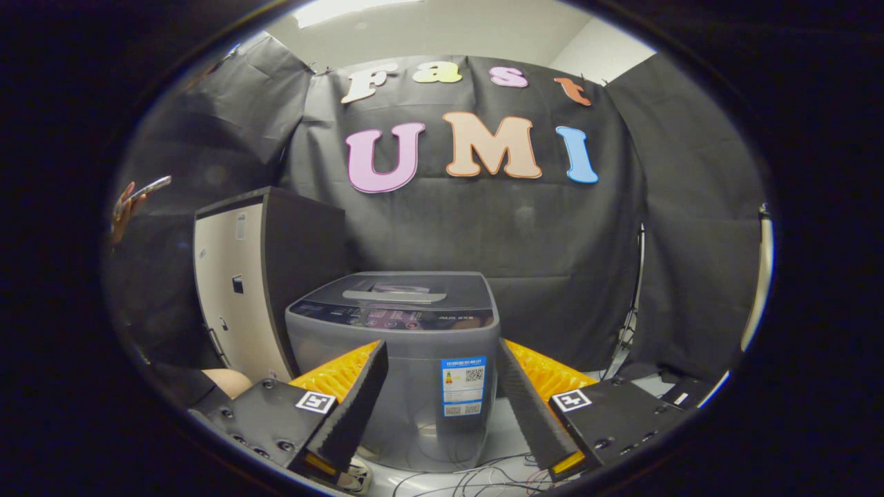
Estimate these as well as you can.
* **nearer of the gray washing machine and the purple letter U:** the gray washing machine
